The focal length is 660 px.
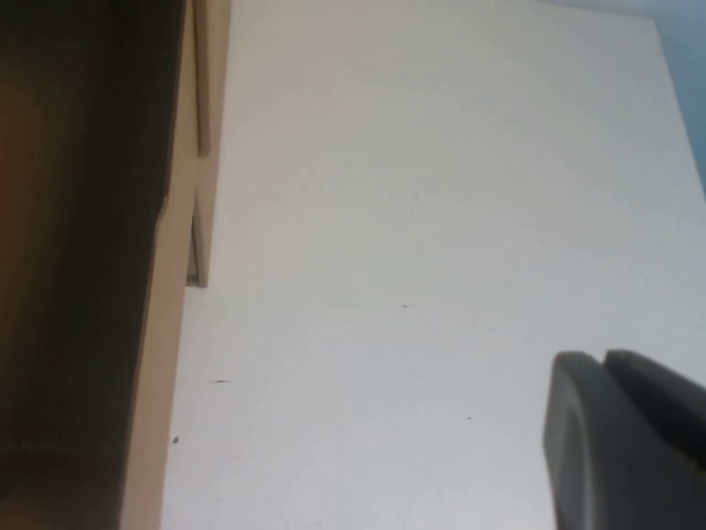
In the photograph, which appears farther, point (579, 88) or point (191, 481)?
point (579, 88)

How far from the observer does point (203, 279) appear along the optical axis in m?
0.48

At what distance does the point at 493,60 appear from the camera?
64.4cm

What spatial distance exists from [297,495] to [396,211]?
23.6 cm

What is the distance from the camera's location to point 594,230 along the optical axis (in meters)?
0.55

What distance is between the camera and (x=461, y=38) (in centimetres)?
65.5

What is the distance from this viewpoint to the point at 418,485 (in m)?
0.43

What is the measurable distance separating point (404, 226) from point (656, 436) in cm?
45.9

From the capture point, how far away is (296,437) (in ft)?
1.44

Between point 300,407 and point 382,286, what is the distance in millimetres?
113

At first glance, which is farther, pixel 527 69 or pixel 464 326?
pixel 527 69

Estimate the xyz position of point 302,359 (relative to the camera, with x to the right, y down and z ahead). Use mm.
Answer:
(-29, 61, 466)

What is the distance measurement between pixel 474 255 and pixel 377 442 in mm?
172

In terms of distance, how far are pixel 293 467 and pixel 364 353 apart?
0.09m

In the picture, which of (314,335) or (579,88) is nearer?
(314,335)

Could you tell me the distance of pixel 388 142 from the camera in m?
0.58

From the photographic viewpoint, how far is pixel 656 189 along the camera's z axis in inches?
23.03

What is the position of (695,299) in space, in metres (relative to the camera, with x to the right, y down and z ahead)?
(0.277, 0.022, 0.531)

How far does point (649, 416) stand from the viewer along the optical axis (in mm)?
86

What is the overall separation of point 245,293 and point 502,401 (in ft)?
0.65

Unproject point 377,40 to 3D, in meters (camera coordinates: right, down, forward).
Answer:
(0.032, -0.222, 0.639)
